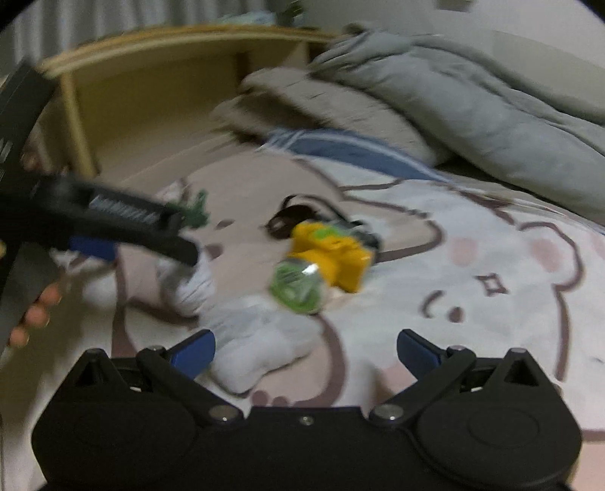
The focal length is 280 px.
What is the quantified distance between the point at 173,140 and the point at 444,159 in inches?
27.04

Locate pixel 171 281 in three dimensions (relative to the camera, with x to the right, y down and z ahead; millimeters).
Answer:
(-105, 15, 197)

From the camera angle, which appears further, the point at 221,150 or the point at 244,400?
the point at 221,150

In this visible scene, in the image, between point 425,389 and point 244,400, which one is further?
point 244,400

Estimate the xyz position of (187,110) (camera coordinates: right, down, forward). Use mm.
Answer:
(-374, -472, 719)

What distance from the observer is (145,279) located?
0.754ft

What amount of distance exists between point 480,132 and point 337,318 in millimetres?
434

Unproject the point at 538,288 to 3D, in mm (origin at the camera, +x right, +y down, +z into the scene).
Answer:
(221, 25, 204)

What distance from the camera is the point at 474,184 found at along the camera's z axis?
0.444m

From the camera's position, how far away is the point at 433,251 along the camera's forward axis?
265 mm

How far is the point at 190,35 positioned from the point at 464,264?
0.644 m

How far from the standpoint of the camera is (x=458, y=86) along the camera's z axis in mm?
413

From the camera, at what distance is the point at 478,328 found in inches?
7.46

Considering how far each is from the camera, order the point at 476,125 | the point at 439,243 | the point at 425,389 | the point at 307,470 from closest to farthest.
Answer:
the point at 307,470
the point at 425,389
the point at 439,243
the point at 476,125

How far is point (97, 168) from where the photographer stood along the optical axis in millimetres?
557

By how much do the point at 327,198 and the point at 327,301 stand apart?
0.166 metres

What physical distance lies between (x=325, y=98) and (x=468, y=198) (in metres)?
0.313

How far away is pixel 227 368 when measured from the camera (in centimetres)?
15.5

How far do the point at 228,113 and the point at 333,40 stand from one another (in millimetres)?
308

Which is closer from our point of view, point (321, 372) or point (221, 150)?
point (321, 372)

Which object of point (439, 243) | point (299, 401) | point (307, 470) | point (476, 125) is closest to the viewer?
point (307, 470)

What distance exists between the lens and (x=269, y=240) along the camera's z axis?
29.2 cm

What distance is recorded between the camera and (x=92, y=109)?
47.8 centimetres
